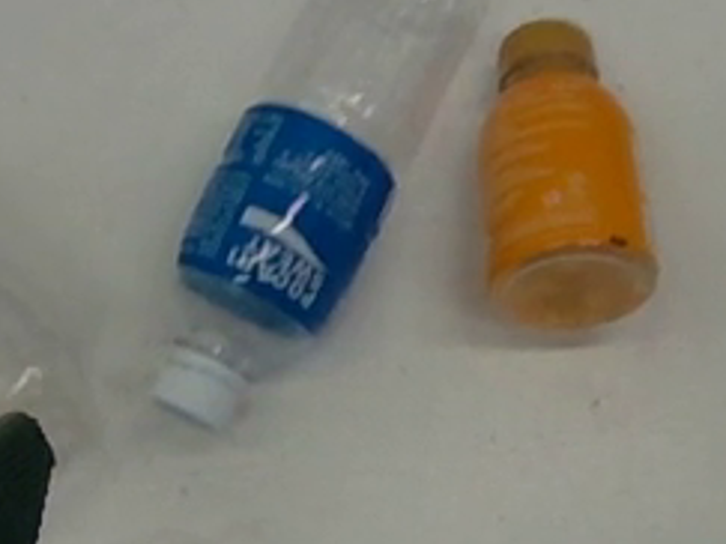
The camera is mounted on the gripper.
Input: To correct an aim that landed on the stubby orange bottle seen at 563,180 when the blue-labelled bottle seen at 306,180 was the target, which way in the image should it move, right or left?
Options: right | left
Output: left
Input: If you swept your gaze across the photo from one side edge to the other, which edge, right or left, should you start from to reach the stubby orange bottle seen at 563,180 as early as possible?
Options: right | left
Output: right
